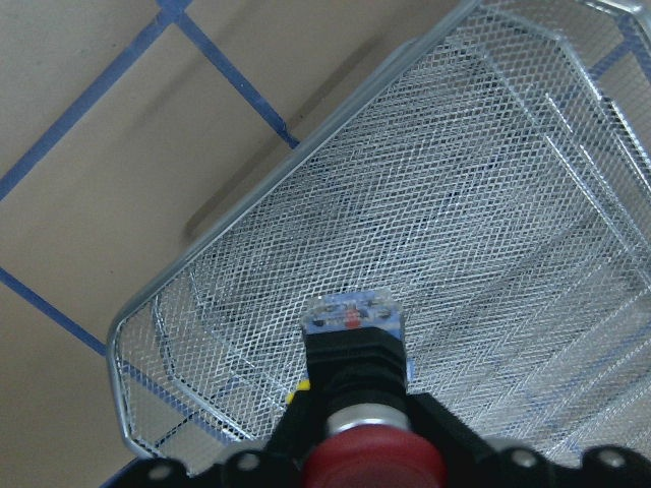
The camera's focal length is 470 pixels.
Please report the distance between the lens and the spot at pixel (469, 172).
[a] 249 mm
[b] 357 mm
[b] 357 mm
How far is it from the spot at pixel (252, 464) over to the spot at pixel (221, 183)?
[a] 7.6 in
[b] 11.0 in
[b] 11.0 in
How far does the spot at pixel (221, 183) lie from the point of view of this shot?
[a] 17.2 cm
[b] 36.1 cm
[b] 36.1 cm
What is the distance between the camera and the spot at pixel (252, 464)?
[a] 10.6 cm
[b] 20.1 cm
[a] 10.6 cm
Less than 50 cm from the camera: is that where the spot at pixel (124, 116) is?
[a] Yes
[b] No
[a] Yes
